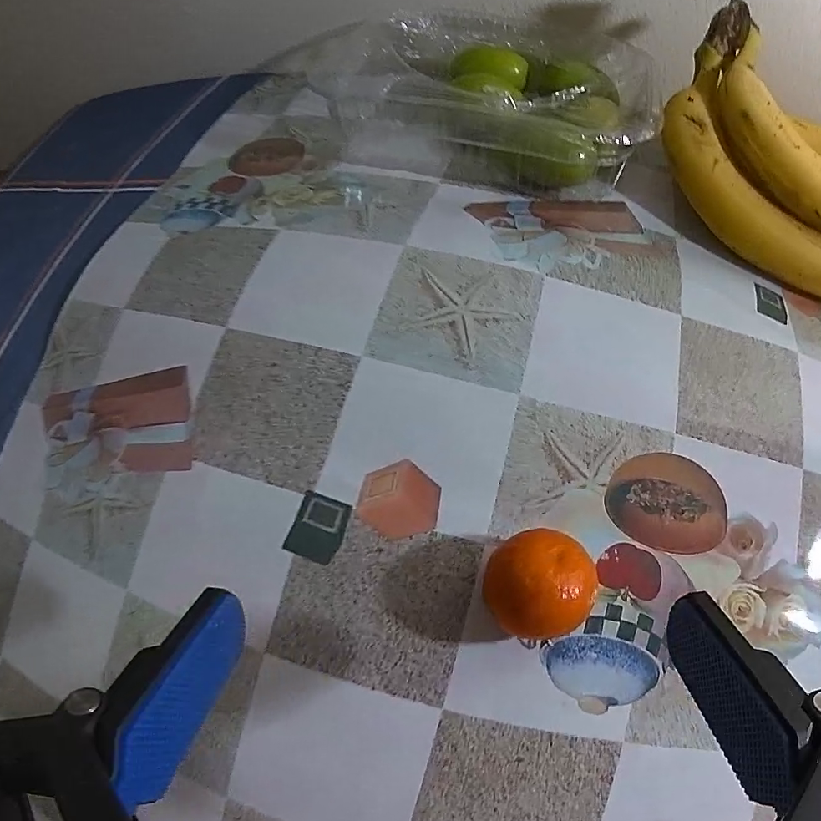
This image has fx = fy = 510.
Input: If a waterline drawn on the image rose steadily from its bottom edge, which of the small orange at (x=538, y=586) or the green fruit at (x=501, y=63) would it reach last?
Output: the green fruit
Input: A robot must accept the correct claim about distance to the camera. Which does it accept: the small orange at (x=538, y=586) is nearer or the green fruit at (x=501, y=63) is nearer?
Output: the small orange is nearer
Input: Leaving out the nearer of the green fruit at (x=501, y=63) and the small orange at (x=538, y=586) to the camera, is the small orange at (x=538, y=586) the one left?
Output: no
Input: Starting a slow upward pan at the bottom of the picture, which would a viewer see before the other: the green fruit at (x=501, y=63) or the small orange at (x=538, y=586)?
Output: the small orange
